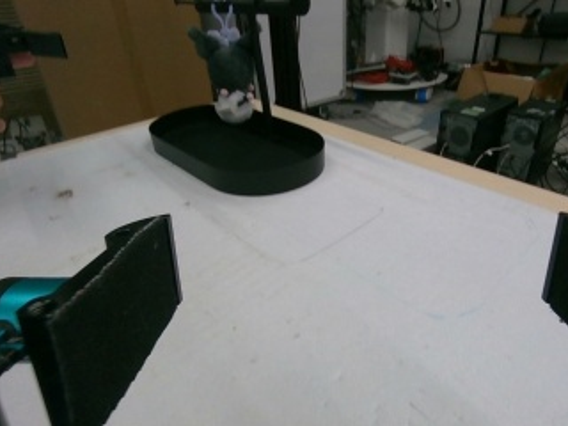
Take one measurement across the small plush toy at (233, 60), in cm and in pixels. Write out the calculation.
True size ~ 5.8 cm
Endpoints: (208, 70), (250, 54)
Size in pixels = sqrt((250 - 208)**2 + (70 - 54)**2) = 45 px
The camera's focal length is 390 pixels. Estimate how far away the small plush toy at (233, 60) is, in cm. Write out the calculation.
Distance from the camera = focal length * true size / size in pixels = 390 * 5.8 / 45 = 50.3 cm
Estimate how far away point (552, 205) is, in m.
0.427
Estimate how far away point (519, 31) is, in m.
2.609
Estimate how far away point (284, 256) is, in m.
0.337
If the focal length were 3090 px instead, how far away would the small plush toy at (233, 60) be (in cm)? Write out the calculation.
Distance from the camera = focal length * true size / size in pixels = 3090 * 5.8 / 45 = 398.3 cm
